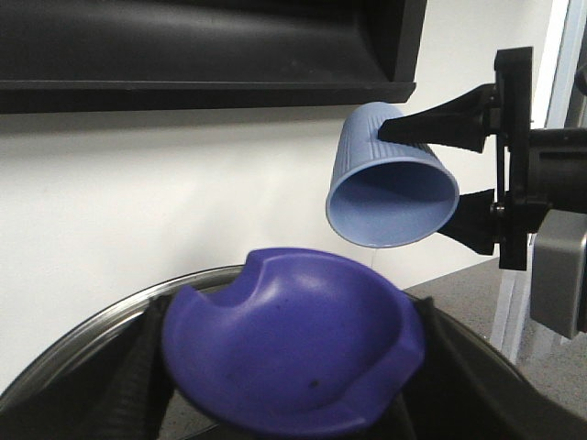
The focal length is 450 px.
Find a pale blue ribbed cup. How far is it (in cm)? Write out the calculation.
Position in the image: (394, 194)
Edge pixels: (340, 138), (422, 237)
Apparent size = √((422 - 340)² + (237 - 138)²) = 129 px
True size ≈ 9.5 cm
Depth = focal length · true size / apparent size = 450 · 9.5 / 129 = 33.1 cm
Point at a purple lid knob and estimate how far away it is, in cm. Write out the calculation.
Position in the image: (304, 348)
Edge pixels: (162, 343), (423, 343)
Apparent size = 423 - 162 = 261 px
True size ≈ 5.2 cm
Depth = focal length · true size / apparent size = 450 · 5.2 / 261 = 9.0 cm
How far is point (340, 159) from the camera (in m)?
0.318
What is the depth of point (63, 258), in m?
0.414
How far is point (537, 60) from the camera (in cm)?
75.2
